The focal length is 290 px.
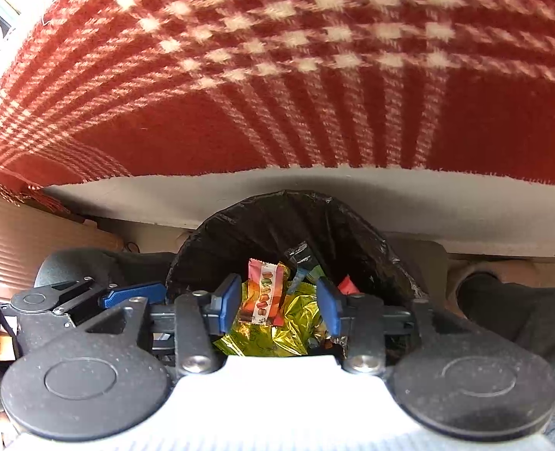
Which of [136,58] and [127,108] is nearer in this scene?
[136,58]

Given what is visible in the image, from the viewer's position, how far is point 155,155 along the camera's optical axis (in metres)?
0.161

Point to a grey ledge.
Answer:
(439, 212)

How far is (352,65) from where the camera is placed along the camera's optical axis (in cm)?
7.0

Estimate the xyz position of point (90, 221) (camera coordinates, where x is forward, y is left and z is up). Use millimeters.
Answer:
(735, 565, 5)

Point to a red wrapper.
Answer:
(347, 284)

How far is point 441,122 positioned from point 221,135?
97 mm

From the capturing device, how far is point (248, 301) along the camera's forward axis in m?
0.327

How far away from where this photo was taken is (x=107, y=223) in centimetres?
83.5

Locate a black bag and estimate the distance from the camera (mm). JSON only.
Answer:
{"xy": [285, 202], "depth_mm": 307}

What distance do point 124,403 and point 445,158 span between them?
0.137 m

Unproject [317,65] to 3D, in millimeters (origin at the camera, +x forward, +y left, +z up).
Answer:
(74, -12, 47)

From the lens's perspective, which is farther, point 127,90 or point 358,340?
point 127,90

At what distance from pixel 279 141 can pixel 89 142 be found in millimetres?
124

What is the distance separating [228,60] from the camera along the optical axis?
7.7 cm

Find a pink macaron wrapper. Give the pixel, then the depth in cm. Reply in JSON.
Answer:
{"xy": [264, 294], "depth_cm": 32.5}

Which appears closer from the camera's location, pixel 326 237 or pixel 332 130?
pixel 332 130

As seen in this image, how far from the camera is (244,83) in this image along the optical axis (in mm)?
89

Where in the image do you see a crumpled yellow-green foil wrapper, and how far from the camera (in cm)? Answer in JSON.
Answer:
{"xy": [281, 336], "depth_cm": 33.2}

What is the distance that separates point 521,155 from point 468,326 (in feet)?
0.245

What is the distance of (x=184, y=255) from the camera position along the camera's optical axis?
0.339 meters

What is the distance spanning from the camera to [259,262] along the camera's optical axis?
32.3 cm
